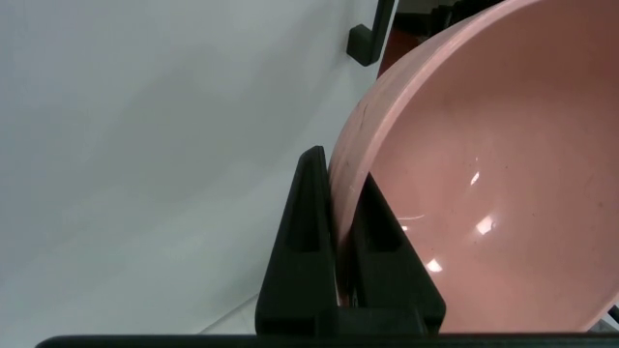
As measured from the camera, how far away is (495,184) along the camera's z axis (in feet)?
0.565

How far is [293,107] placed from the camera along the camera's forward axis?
0.216 meters

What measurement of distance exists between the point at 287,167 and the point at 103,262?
5.95 inches

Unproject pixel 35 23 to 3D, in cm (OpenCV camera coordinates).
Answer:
(-9.1, -5.2, 10.5)

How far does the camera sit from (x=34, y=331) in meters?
0.228

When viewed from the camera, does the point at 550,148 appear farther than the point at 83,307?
No

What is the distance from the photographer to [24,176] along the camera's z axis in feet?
0.460

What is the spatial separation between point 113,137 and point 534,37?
0.612 ft

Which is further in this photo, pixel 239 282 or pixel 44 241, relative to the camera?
pixel 239 282

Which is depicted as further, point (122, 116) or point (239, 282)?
point (239, 282)

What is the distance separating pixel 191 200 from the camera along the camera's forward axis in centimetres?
22.4

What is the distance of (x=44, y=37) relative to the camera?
109mm

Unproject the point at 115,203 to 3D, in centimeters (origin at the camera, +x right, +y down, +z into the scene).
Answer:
(-11.3, 1.4, 18.4)

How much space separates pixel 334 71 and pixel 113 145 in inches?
5.46

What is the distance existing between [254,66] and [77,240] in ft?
0.481

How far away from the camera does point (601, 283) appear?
14.8 cm

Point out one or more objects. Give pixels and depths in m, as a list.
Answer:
- large pink bowl (484,145): 0.166 m

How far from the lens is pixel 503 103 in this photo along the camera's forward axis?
5.97 inches
